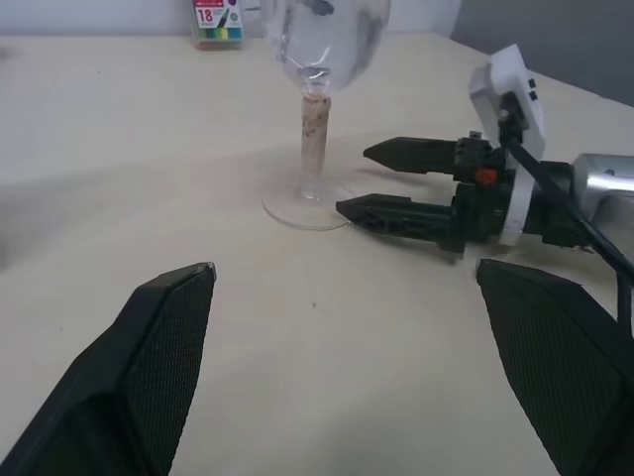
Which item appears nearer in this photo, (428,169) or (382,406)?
(382,406)

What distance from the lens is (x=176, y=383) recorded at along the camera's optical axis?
0.247 ft

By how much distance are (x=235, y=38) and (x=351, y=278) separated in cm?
46.8

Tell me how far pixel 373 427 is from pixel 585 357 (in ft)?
0.379

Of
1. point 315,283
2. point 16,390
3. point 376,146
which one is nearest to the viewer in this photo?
point 16,390

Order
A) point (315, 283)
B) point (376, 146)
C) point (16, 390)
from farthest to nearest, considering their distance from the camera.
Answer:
point (376, 146) > point (315, 283) > point (16, 390)

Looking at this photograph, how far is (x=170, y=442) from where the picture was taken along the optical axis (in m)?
0.072

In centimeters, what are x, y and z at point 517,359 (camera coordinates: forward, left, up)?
(8.3, -4.3, -2.5)

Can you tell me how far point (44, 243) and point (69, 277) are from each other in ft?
0.116

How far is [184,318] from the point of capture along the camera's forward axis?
0.081 meters

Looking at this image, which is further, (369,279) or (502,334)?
(369,279)

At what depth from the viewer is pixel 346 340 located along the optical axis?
0.195 metres

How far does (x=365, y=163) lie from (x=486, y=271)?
9.74 inches

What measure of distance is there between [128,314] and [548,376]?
78 millimetres

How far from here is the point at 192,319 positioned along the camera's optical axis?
0.086m

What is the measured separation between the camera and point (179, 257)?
22.5cm

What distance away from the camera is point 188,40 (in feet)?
1.897

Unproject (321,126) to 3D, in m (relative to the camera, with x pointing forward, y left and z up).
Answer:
(0.240, -0.003, 0.070)

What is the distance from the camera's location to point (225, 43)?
1.829 ft

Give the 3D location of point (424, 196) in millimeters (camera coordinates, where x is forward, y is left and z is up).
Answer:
(305, -84, 35)

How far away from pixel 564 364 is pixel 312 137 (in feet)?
0.659

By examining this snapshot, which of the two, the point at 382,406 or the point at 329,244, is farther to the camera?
the point at 329,244

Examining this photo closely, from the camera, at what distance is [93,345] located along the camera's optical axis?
2.52 inches
